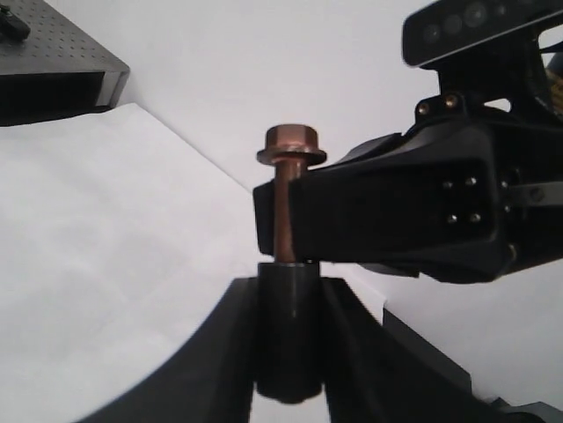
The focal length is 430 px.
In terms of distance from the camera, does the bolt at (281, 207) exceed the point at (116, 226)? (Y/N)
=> N
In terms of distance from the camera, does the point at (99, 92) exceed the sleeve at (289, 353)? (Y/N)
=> Y
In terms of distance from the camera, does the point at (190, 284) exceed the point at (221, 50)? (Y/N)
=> N
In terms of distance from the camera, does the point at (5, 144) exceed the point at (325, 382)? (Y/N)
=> Y
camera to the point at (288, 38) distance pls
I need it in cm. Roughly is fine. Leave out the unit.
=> 70
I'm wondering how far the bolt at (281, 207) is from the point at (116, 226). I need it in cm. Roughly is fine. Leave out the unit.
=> 50
